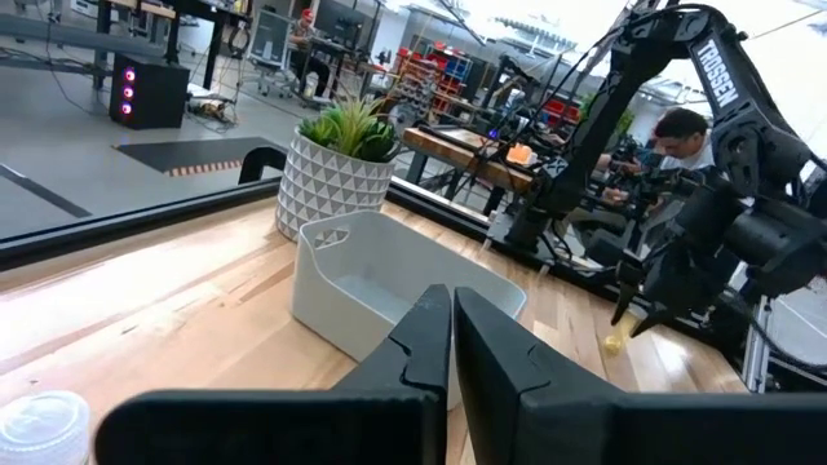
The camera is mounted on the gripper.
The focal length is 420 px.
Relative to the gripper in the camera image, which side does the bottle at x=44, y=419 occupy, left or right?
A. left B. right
A. left
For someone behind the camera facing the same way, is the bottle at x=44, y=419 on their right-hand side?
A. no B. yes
A. no
